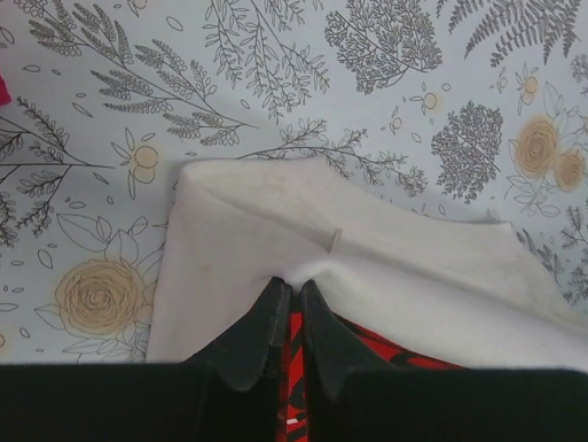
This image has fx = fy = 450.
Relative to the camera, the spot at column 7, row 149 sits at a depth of 7 inches.
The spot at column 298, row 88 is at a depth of 9 inches.
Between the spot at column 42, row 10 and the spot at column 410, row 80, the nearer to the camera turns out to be the spot at column 42, row 10.
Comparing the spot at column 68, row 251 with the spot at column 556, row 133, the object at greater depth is the spot at column 556, row 133.
